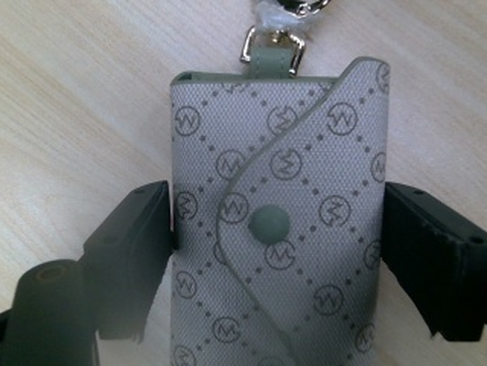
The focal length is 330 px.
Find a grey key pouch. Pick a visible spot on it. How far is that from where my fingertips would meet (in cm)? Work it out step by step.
Where the fingertips would meet: pixel (270, 202), depth ~ 11.2 cm
Grey key pouch: pixel (280, 227), depth ~ 8.8 cm
Forward = object depth - fingertip depth = 8.8 - 11.2 = -2.4 cm
Right of the fingertips ~ 0.1 cm
Down from the fingertips ~ 0.5 cm
Straight-line distance = sqrt(forward**2 + right**2 + down**2) = sqrt((-2.4)**2 + 0.1**2 + 0.5**2) = 2.5 cm
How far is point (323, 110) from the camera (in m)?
0.09
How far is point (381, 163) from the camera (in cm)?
9.2
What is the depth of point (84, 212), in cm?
12.2
